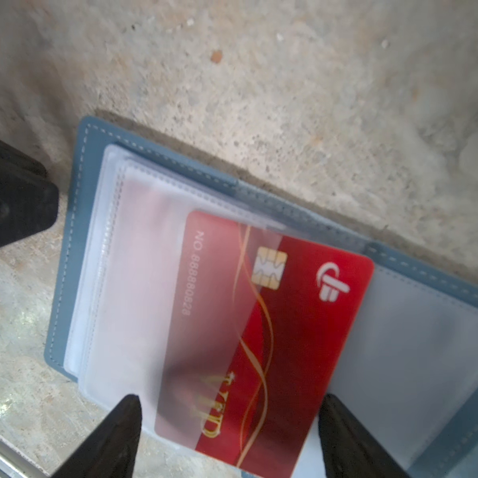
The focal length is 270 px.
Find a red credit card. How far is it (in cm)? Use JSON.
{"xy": [269, 291], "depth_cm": 8.1}
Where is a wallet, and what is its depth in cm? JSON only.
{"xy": [447, 352], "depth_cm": 8.5}
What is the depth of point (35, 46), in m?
0.094
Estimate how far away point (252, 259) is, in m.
0.080
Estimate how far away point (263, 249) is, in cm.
7.9
